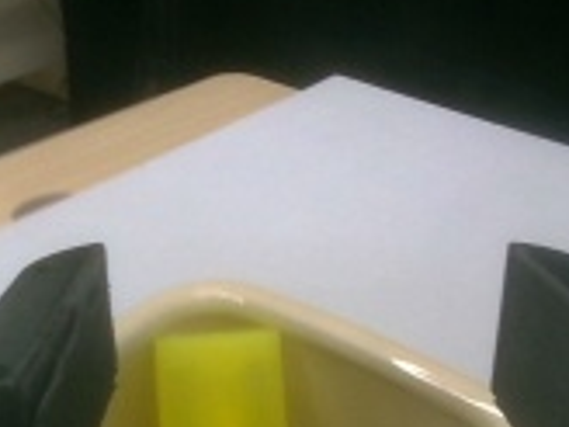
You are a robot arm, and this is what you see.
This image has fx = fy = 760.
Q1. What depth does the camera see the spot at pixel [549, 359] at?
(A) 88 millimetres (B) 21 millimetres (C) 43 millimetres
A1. A

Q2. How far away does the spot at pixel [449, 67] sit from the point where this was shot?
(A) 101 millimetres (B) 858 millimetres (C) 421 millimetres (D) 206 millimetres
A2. B

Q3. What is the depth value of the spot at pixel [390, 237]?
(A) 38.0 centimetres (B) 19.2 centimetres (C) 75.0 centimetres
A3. A

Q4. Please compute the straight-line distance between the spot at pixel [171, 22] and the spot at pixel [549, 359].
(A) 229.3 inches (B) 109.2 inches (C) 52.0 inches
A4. C

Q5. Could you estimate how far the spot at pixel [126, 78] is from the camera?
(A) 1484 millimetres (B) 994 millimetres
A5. A

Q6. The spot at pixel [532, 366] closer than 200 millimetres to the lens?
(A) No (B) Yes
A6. B

